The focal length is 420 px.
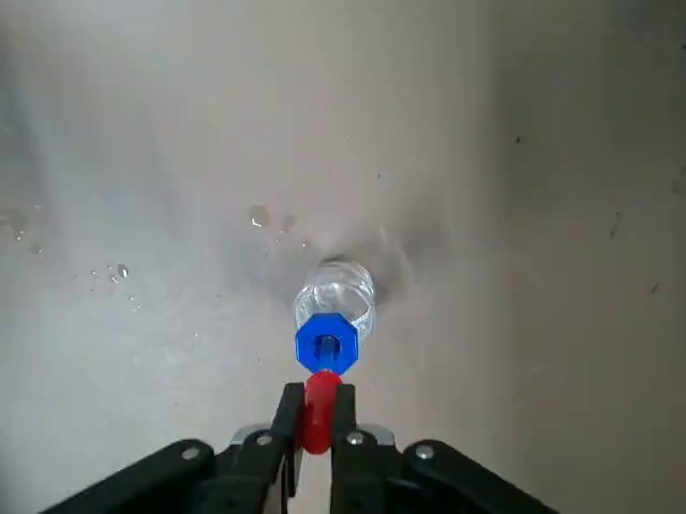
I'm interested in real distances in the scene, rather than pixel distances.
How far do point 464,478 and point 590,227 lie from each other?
276 mm

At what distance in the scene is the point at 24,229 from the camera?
33.9 cm

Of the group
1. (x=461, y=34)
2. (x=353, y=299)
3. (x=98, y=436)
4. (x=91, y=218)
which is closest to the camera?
(x=353, y=299)

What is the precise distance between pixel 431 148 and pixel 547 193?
0.09 metres

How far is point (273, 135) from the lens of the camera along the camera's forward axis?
12.19 inches

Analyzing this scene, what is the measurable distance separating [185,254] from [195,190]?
0.05 meters

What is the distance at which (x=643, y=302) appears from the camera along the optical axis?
316 millimetres

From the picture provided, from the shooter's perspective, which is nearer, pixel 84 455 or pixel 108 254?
pixel 108 254

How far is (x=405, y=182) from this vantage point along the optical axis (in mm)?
310

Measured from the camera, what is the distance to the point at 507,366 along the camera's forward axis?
0.33 meters

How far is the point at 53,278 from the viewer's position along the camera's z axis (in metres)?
0.35

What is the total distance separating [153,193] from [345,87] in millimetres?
169

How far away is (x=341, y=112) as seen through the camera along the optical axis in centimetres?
30.3

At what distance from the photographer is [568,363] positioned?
1.082ft

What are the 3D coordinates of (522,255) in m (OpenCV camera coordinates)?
(0.135, -0.003, 0.315)

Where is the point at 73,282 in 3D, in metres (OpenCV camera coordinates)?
(-0.228, 0.020, 0.346)

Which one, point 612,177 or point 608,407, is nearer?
point 612,177

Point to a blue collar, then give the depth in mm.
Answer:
(326, 344), 230 mm
